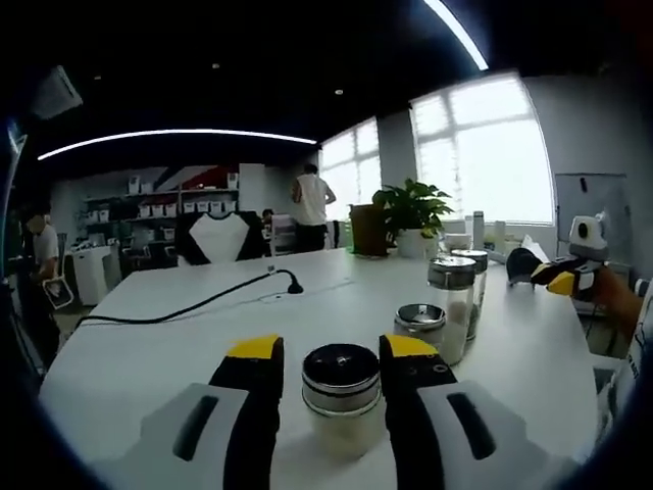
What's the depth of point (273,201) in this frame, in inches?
About 209.6 in.
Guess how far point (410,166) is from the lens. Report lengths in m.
About 2.683 m.
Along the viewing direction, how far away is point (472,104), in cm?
About 178.4 cm.
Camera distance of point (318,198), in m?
About 2.806 m.
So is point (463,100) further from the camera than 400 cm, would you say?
No.
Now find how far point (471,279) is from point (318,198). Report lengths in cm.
About 271.4 cm.
